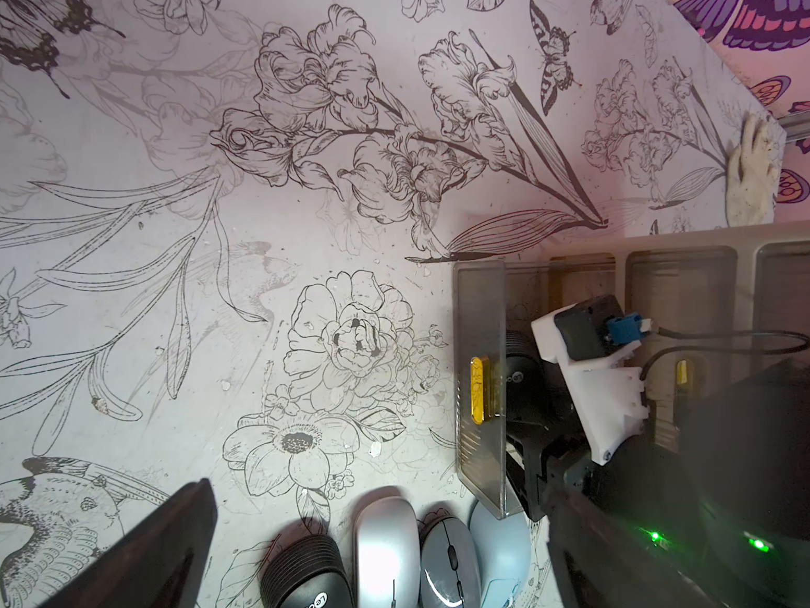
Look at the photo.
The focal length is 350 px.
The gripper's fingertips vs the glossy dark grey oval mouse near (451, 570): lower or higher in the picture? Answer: higher
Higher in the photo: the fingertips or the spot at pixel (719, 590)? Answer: the fingertips
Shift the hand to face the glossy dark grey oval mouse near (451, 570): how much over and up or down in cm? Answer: right by 6.0 cm; down by 23.4 cm
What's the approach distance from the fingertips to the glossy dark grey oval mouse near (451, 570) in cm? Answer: 11.0 cm
